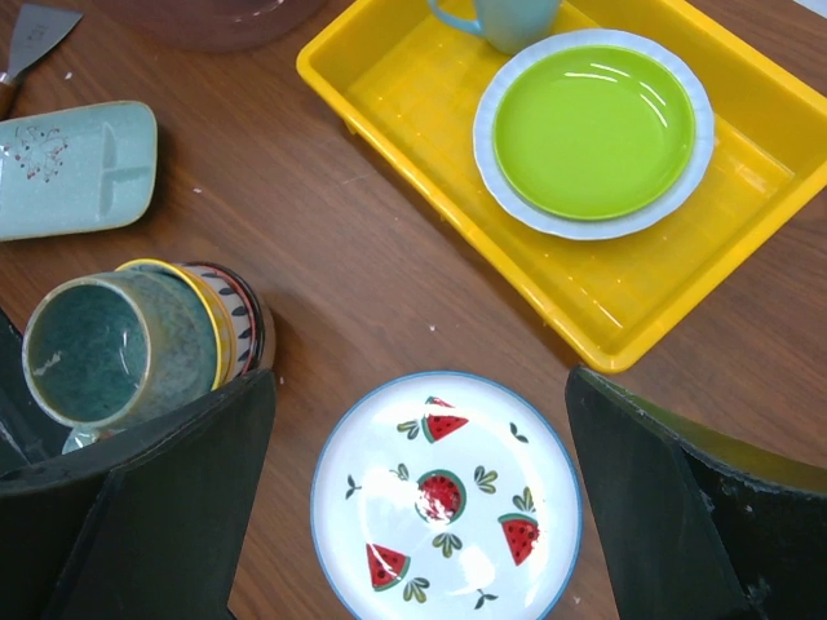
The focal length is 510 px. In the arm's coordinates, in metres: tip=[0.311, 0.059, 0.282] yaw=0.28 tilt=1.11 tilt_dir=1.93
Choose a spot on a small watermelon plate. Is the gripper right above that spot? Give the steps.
Small watermelon plate: pixel (446, 478)
Spot straight below the gripper: (479, 414)
Error right in the image ≈ -0.027 m
Error up in the image ≈ -0.048 m
Image right, in the arm's axes = (cos(yaw), sin(yaw)) = (cos(0.28), sin(0.28)) = (0.961, 0.276)
Image up, in the arm's axes = (-sin(yaw), cos(yaw)) = (-0.276, 0.961)
Move = error right × image right + error up × image up = -0.027 × (0.961, 0.276) + (-0.048) × (-0.276, 0.961) = (-0.013, -0.054) m
Target = tip + move = (0.311, 0.059) + (-0.013, -0.054) = (0.298, 0.005) m
Length of the move = √((-0.013)² + (-0.054)²) = 0.056 m
Lined up (within 0.02 m)? 0.056 ≥ 0.02, so no
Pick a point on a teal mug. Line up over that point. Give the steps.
Teal mug: pixel (119, 345)
Spot straight below the gripper: (479, 414)
Error right in the image ≈ -0.259 m
Error up in the image ≈ 0.050 m
Image right, in the arm's axes = (cos(yaw), sin(yaw)) = (cos(0.28), sin(0.28)) = (0.961, 0.276)
Image up, in the arm's axes = (-sin(yaw), cos(yaw)) = (-0.276, 0.961)
Move = error right × image right + error up × image up = -0.259 × (0.961, 0.276) + 0.050 × (-0.276, 0.961) = (-0.263, -0.023) m
Target = tip + move = (0.311, 0.059) + (-0.263, -0.023) = (0.048, 0.036) m
Length of the move = √((-0.263)² + (-0.023)²) = 0.264 m
Lined up to begin with (within 0.02 m)? 0.264 ≥ 0.02, so no
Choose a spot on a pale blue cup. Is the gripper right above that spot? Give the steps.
Pale blue cup: pixel (512, 25)
Spot straight below the gripper: (479, 414)
Error right in the image ≈ 0.040 m
Error up in the image ≈ 0.315 m
Image right, in the arm's axes = (cos(yaw), sin(yaw)) = (cos(0.28), sin(0.28)) = (0.961, 0.276)
Image up, in the arm's axes = (-sin(yaw), cos(yaw)) = (-0.276, 0.961)
Move = error right × image right + error up × image up = 0.040 × (0.961, 0.276) + 0.315 × (-0.276, 0.961) = (-0.049, 0.314) m
Target = tip + move = (0.311, 0.059) + (-0.049, 0.314) = (0.262, 0.373) m
Length of the move = √((-0.049)² + 0.314²) = 0.318 m
Lined up (within 0.02 m)? 0.318 ≥ 0.02, so no
